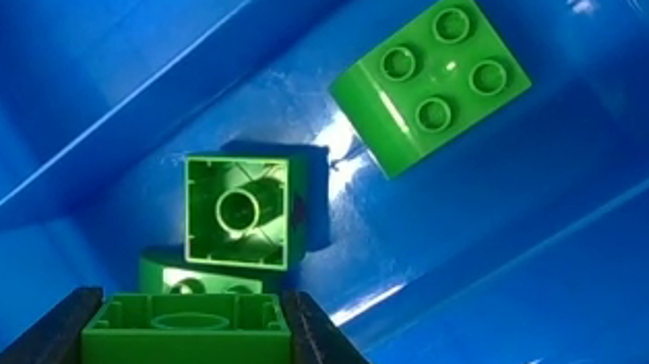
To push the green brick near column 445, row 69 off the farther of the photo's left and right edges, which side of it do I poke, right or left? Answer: right
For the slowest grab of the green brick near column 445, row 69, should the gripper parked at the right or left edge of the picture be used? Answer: left
